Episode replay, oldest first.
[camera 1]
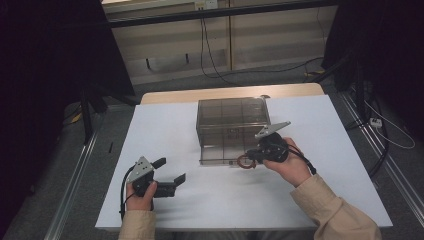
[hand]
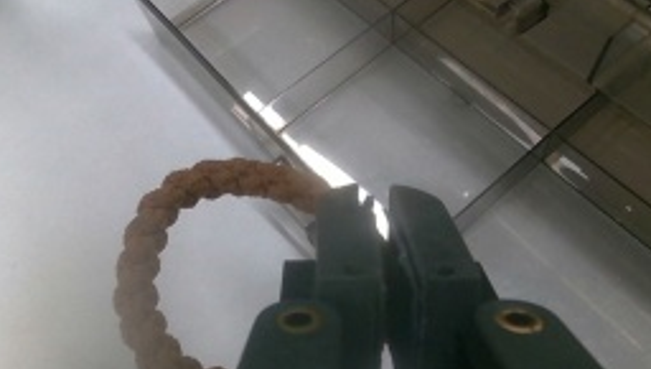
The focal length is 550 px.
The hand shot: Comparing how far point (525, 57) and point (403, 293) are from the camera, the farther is point (525, 57).
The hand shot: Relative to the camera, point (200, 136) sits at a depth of 20.6 centimetres.
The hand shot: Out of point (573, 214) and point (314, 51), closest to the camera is point (573, 214).
